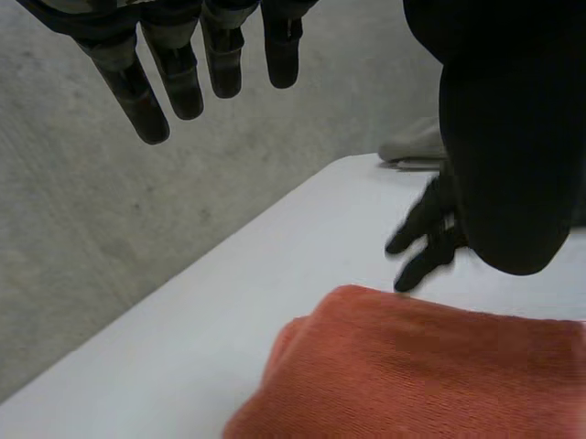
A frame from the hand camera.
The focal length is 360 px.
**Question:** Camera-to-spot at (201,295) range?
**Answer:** Around 57.9 centimeters

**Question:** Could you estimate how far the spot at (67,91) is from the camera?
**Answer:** Around 56.7 centimeters

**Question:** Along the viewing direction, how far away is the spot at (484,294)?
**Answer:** Around 35.5 centimeters

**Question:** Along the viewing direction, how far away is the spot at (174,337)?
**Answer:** Around 49.9 centimeters

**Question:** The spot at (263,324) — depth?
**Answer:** Around 44.5 centimeters

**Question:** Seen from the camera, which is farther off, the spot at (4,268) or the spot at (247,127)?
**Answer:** The spot at (247,127)

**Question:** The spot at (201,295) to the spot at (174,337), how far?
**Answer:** Around 9.2 centimeters

